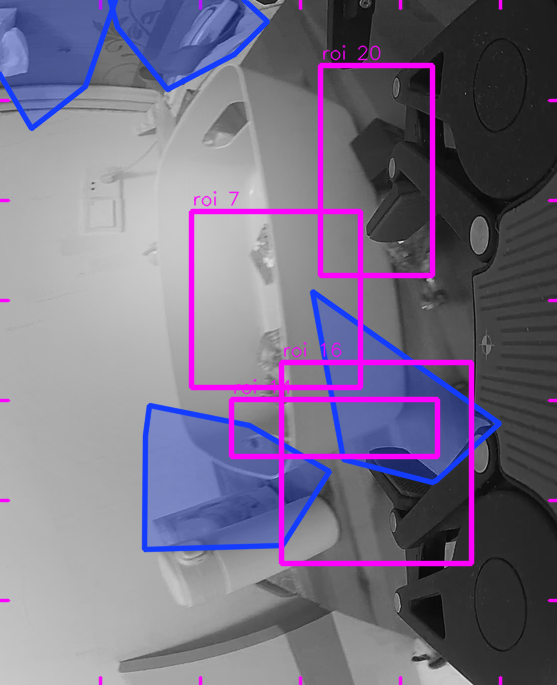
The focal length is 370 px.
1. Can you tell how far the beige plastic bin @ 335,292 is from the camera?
about 8.3 inches
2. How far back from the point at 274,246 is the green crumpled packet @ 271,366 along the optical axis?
about 6.9 inches
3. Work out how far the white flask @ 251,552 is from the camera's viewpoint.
about 11.5 inches
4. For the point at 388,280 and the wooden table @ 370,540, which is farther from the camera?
the wooden table @ 370,540
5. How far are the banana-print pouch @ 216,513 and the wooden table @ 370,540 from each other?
about 7.6 inches
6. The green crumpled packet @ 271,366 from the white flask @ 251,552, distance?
about 7.0 inches
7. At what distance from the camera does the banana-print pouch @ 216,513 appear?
about 16.2 inches
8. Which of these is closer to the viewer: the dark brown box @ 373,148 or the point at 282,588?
the dark brown box @ 373,148
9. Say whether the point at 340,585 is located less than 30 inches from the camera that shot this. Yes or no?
yes
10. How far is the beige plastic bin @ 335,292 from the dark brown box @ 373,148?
about 4.3 inches
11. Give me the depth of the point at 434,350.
about 9.5 inches
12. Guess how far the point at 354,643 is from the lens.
about 19.4 inches
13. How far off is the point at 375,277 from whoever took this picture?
about 9.3 inches
